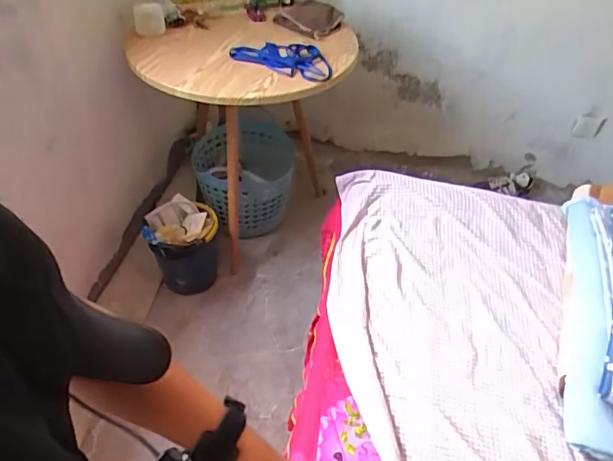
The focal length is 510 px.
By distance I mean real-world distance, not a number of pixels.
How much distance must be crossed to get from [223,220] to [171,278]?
27.3 centimetres

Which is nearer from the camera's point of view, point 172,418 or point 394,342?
point 172,418

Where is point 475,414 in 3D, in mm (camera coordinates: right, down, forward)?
(329, 360, 994)

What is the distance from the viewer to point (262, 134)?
1.738 meters

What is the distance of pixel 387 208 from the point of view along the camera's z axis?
1.334 m

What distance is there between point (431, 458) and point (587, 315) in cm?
44.9

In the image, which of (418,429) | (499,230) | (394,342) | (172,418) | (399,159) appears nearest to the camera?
(172,418)

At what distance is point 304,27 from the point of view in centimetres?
145.9

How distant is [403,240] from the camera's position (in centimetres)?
127.5

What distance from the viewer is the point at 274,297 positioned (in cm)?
165.5

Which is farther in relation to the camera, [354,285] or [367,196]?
[367,196]

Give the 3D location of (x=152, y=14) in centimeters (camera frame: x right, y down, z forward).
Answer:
(-41.5, -58.2, 137.2)

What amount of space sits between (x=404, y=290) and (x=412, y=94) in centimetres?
97.5

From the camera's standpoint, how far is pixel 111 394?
421 millimetres

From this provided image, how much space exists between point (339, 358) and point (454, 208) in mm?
527

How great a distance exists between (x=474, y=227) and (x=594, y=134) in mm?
939

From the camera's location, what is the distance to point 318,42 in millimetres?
1409

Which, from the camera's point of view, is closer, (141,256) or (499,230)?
(499,230)

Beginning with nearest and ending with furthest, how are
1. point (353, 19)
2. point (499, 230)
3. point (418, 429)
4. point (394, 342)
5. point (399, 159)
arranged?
point (418, 429) → point (394, 342) → point (499, 230) → point (353, 19) → point (399, 159)

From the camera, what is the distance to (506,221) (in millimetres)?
1323

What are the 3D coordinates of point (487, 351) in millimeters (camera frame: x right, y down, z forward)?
(390, 260, 1096)

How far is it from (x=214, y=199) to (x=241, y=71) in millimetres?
538

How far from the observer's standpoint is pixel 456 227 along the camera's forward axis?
51.51 inches
